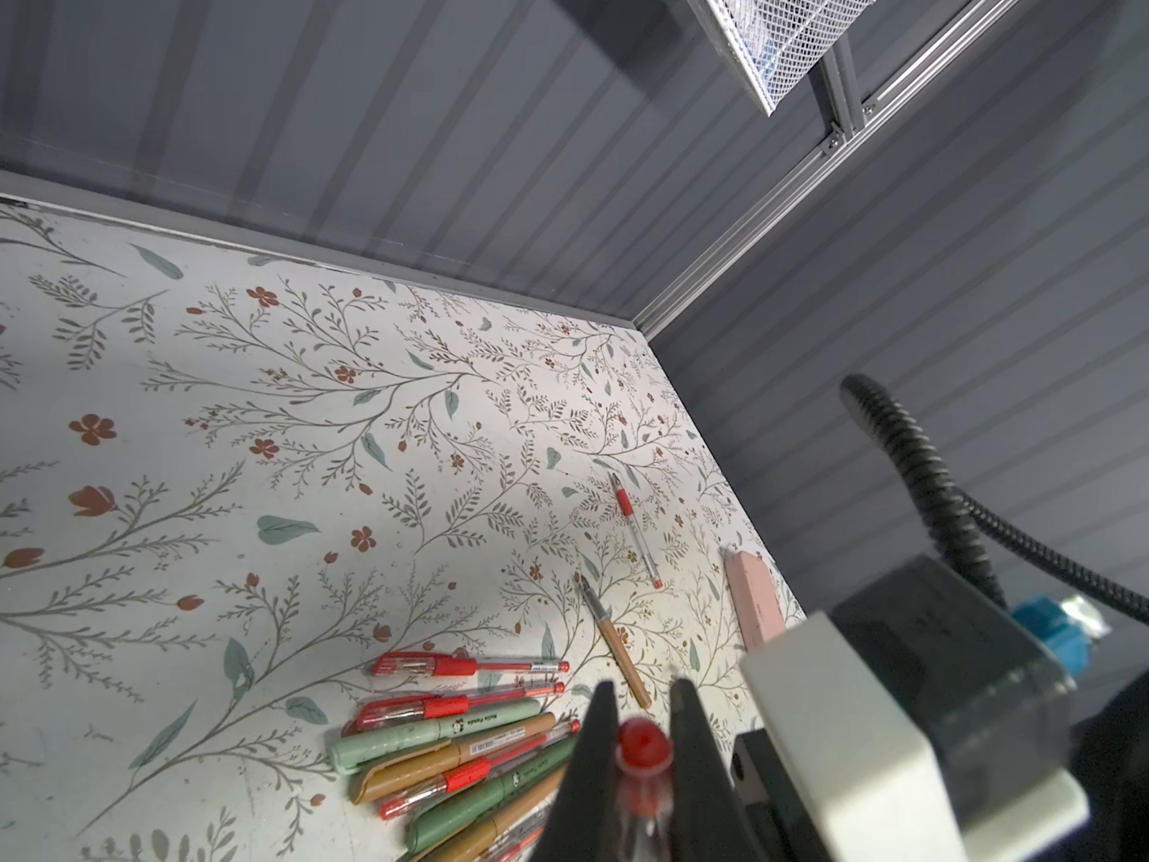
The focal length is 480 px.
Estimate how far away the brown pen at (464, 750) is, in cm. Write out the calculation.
Physical size ≈ 13.1 cm
Opposite edges: (350, 789), (555, 721)
Size in pixels = √((555 − 350)² + (789 − 721)²) = 216 px
Distance from the camera = focal length × physical size ÷ size in pixels = 480 × 13.1 ÷ 216 = 29.1 cm
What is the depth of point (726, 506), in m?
0.769
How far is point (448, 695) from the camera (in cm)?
31.6
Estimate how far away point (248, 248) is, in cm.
38.5
